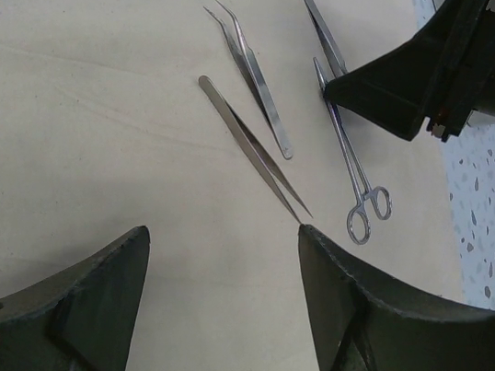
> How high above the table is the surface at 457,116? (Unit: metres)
0.097
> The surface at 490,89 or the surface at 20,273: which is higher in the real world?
surface at 490,89
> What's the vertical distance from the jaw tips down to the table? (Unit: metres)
0.059
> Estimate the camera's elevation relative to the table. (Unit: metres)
0.182
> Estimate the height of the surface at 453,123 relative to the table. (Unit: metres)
0.093
